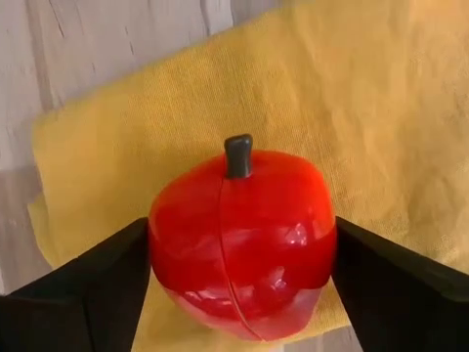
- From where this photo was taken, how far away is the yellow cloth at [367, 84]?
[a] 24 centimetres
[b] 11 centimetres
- b
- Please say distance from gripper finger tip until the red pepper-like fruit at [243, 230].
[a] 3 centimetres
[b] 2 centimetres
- a
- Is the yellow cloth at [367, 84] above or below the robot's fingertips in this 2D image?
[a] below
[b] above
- b
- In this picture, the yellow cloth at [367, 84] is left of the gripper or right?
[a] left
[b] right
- b
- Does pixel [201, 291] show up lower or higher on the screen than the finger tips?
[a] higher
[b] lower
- b
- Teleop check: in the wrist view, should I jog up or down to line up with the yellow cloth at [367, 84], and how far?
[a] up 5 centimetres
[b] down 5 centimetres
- a
